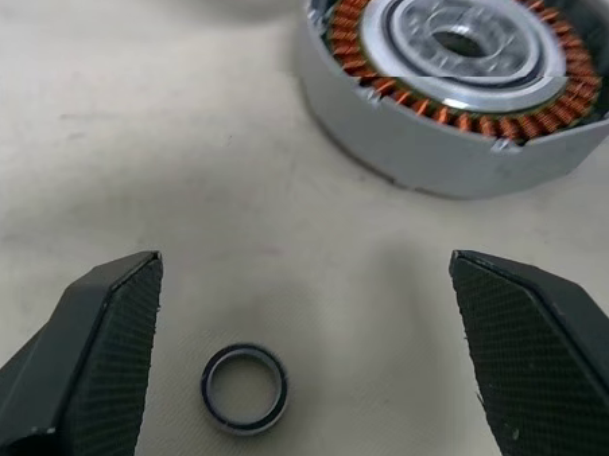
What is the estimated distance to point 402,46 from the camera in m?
0.150

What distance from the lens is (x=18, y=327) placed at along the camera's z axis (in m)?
0.116

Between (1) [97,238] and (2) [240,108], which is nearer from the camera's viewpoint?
(1) [97,238]

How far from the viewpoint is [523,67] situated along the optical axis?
15.0 cm

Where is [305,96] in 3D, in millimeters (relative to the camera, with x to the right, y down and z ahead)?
(0, -41, 167)

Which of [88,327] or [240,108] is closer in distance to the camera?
[88,327]

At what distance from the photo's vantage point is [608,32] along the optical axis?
0.163 m

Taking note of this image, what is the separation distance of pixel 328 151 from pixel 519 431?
9.5 cm

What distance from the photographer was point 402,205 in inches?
5.85

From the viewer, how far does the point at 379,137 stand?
0.139 metres

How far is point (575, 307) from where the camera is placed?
0.075 metres

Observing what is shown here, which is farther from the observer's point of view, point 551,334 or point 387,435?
point 387,435

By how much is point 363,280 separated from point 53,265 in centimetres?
7.5

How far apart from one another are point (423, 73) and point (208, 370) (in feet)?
0.310

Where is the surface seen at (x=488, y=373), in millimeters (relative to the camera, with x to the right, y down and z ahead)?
(31, 25, 93)

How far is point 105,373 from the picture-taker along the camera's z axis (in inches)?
2.65

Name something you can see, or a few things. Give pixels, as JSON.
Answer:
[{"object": "small dark ring", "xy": [245, 388]}]

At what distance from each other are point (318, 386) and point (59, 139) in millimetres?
98
